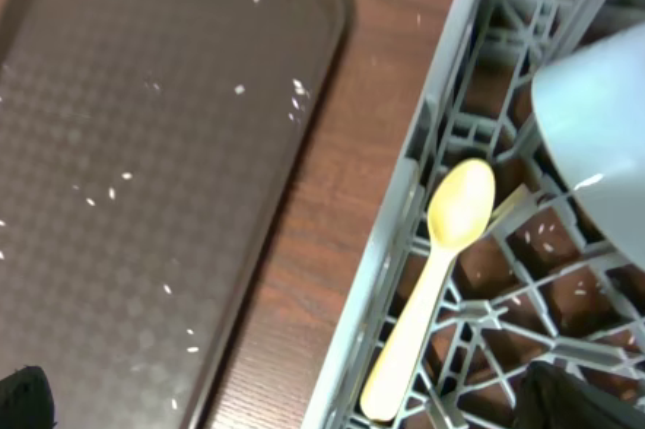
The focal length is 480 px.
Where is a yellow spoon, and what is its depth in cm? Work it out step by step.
Pixel: (463, 197)
Opposite edges: (364, 412), (482, 163)
Size in the image = sqrt((482 - 364)**2 + (412 - 163)**2) = 276 px
Real size ~ 15.8 cm
Depth = focal length * real size / size in the image = 480 * 15.8 / 276 = 27.5 cm
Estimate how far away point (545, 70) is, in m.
0.22
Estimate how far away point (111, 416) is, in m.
0.33
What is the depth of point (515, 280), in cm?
27.9
